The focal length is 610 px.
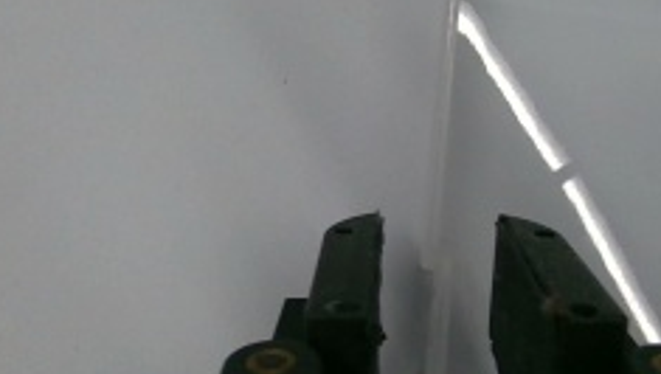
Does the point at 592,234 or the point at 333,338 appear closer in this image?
the point at 333,338

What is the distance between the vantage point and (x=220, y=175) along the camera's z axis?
0.128 m

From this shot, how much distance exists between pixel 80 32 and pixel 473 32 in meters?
0.086

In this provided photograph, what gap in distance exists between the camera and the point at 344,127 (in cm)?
13.0

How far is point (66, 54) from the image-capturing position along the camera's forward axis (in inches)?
5.37

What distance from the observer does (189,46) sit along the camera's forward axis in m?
0.136

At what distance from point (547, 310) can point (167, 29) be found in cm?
10.3

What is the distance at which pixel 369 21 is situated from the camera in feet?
0.450

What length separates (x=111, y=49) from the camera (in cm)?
13.7

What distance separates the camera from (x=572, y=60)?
0.134m

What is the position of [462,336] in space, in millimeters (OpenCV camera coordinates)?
(26, 29, 118)

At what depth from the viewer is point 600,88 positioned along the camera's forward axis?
0.132 meters

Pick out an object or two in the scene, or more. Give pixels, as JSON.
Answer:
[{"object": "clear box", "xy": [625, 94]}]

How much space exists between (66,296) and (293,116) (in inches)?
2.27

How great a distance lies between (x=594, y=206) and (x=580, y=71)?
31 mm

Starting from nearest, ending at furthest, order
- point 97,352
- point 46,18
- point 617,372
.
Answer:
point 617,372
point 97,352
point 46,18

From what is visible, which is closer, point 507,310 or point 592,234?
point 507,310

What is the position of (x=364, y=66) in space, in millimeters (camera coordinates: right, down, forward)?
(8, -26, 134)
